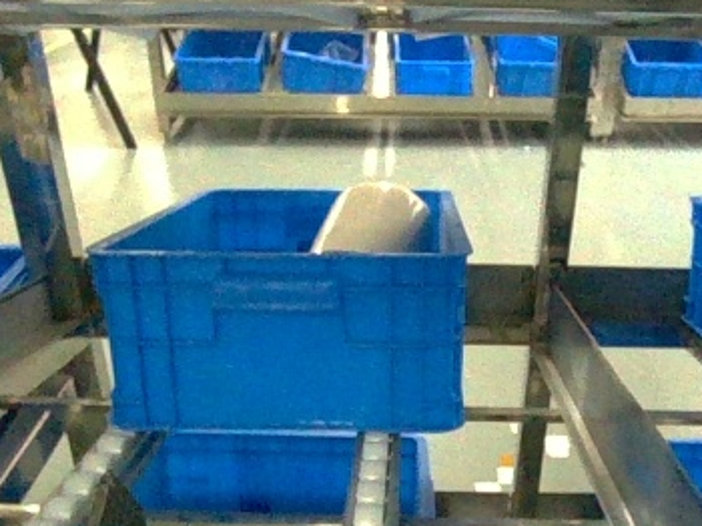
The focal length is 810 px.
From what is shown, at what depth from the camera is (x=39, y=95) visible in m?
1.011

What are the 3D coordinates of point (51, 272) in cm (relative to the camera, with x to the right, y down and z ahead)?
(-37.9, 1.4, 107.2)

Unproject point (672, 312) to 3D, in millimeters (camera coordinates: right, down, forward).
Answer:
(429, 65, 1048)

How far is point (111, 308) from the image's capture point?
27.58 inches

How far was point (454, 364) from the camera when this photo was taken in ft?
2.340

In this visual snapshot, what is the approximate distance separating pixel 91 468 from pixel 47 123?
506 millimetres

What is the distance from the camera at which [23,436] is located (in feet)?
3.630

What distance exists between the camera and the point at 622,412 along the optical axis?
676 millimetres

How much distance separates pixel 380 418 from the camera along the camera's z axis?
705 mm

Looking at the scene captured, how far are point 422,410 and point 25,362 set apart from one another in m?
0.525

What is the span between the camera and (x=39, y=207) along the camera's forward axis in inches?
41.74

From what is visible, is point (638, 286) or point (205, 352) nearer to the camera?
point (205, 352)

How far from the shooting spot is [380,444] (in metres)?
0.707

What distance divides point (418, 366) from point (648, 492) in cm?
21.6

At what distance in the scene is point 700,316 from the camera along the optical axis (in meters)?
0.991

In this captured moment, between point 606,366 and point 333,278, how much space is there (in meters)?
0.278

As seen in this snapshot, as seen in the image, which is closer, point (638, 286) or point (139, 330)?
point (139, 330)

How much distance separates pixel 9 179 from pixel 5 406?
311mm

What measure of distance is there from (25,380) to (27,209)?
228 millimetres

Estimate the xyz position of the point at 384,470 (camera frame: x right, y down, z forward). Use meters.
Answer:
(0.028, 0.174, 0.665)
